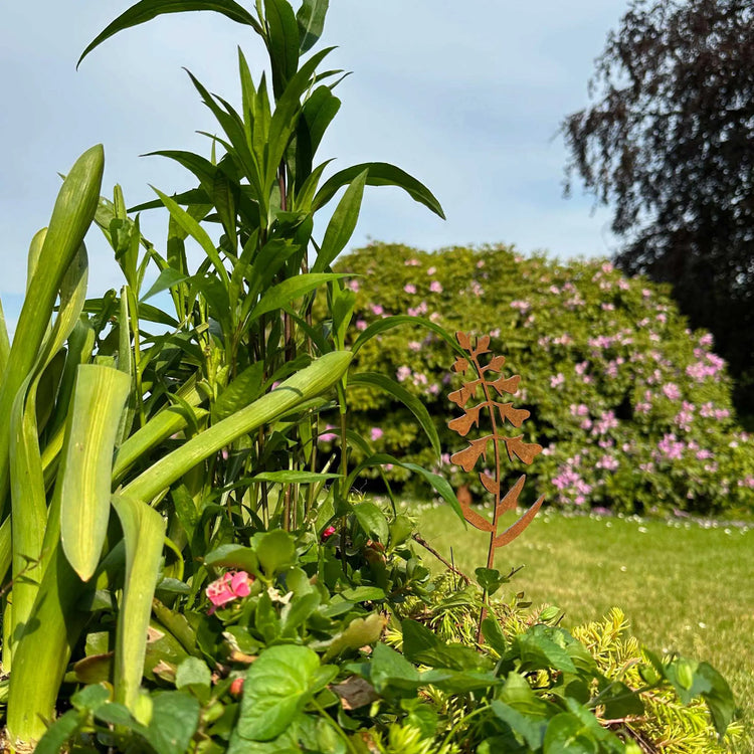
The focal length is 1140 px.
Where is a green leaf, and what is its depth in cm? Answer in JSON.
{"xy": [240, 423], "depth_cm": 90.6}
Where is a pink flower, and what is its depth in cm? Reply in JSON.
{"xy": [228, 588], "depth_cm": 86.0}
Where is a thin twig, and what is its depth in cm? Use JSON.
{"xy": [439, 557], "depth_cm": 108.2}
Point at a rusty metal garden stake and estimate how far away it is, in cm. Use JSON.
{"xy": [493, 437], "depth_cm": 103.0}
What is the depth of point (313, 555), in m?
0.977
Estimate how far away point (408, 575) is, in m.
1.068
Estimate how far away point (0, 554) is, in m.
0.944
